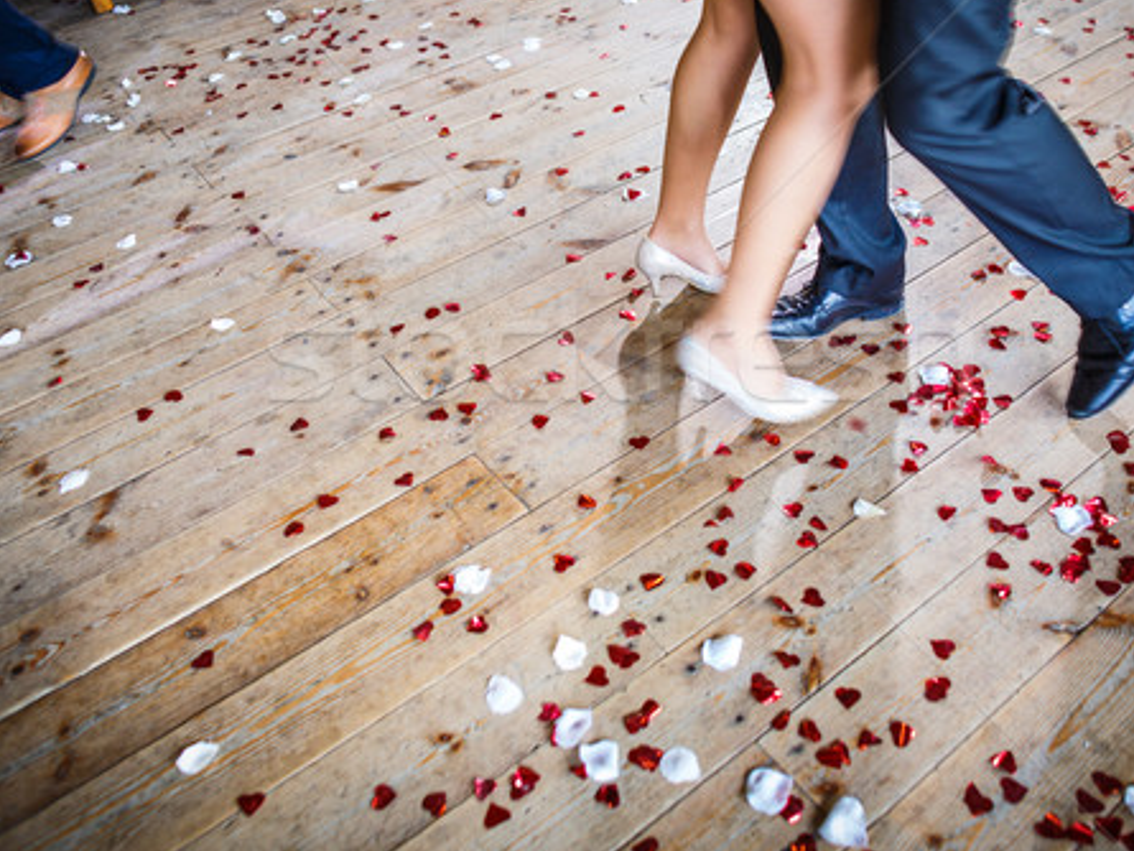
How long is the nude high heel shoe at (750, 403) in reality, in feet? Use a full sentence. Measured along its longest side, the nude high heel shoe at (750, 403) is about 0.7 feet.
I'd like the distance from the camera to the black leather dress shoe at (1122, 337). Report lengths in feet. Use a full sentence. The estimated depth of the black leather dress shoe at (1122, 337) from the camera is 4.5 feet.
How wide is the brown leather shoe at (52, 110), so I know how far to open the claw, in feet? Use a full sentence. To fit around the brown leather shoe at (52, 110), the fingers should spread 0.4 feet.
Could a parallel gripper set to 0.1 feet close around the nude high heel shoe at (750, 403)? No.
